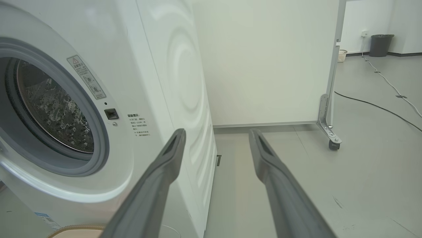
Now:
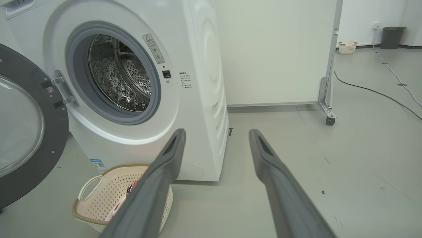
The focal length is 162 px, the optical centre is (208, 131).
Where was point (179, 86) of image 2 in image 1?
[130, 132]
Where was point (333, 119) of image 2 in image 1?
[337, 144]
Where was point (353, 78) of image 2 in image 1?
[349, 90]
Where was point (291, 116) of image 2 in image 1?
[288, 138]
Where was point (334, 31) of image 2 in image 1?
[336, 43]
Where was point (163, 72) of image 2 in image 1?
[106, 111]
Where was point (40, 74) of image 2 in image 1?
out of view
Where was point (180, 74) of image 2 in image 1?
[129, 116]
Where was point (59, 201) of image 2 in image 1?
out of view
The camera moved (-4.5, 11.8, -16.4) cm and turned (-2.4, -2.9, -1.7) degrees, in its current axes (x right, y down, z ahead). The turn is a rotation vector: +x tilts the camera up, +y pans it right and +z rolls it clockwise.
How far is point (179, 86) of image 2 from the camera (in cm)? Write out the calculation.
Match in image 1: (130, 132)
Lens distortion: small
Without the rotation = (130, 132) rotated by (2.4, 2.9, 1.7) degrees = (140, 123)
Disparity in x = 140 - 179 = -39 px
Pixels from centre = 140 - 208 = -68 px
Depth = (focal length · move right - pixels from centre · move ahead) / disparity = (162 · (-4.5) - (-68) · (-16.4)) / (-39) = (-729 - 1115.2) / (-39) = -1844.2 / (-39) = 47.3 cm
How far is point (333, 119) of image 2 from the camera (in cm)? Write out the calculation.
Match in image 1: (337, 144)
Lens distortion: small
Without the rotation = (337, 144) rotated by (2.4, 2.9, 1.7) degrees = (350, 142)
Disparity in y = 142 - 119 = 23 px
Pixels from centre = 142 - 131 = 11 px
Depth = (focal length · move down - pixels from centre · move ahead) / disparity = (162 · 11.8 - 11 · (-16.4)) / 23 = (1911.6 - (-180.4)) / 23 = 2092 / 23 = 91.0 cm
